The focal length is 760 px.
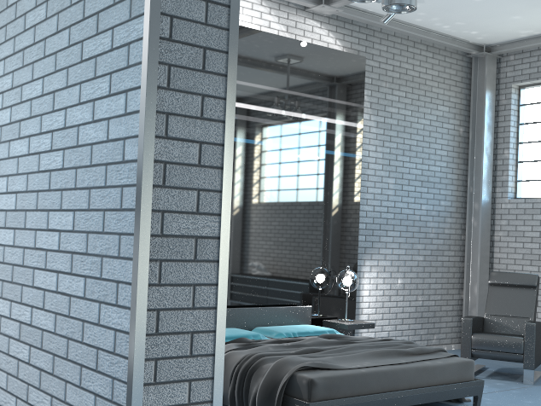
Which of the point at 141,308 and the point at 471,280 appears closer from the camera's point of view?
the point at 141,308

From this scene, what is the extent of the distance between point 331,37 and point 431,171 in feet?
7.34

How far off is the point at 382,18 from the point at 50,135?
5.80 m

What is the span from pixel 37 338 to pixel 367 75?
6.80 m

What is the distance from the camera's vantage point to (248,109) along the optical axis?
7740 millimetres

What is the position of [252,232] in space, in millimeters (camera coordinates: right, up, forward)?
(-187, -302, 7750)

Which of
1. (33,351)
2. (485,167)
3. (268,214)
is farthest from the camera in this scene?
(485,167)

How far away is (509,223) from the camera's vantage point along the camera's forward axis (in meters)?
9.73

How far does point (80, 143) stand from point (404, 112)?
23.6ft

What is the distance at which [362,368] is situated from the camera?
18.5 ft

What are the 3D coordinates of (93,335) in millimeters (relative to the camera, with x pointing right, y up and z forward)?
(-558, -419, 2388)

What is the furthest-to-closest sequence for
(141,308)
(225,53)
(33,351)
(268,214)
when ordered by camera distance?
1. (268,214)
2. (33,351)
3. (225,53)
4. (141,308)

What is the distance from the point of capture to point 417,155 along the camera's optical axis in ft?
31.1

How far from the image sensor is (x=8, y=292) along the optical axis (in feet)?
10.00

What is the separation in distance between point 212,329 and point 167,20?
36.8 inches

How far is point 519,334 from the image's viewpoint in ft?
26.6

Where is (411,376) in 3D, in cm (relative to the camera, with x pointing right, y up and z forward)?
(109, -134, 581)

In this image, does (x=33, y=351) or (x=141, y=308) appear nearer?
(x=141, y=308)

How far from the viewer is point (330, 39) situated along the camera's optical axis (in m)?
8.62

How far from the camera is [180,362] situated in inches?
88.5

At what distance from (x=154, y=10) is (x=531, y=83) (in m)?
8.43

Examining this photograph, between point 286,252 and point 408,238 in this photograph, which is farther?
point 408,238

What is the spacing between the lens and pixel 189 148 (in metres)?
2.27
